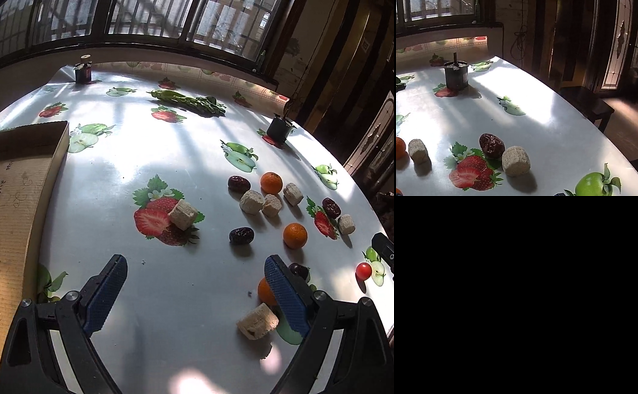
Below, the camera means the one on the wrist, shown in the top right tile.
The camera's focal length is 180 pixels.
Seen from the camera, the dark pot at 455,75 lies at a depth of 0.402 m.
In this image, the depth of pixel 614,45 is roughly 2.227 m.
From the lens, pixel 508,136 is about 0.277 m away.
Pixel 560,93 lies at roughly 1.279 m from the camera.
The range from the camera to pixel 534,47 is 1.460 m.
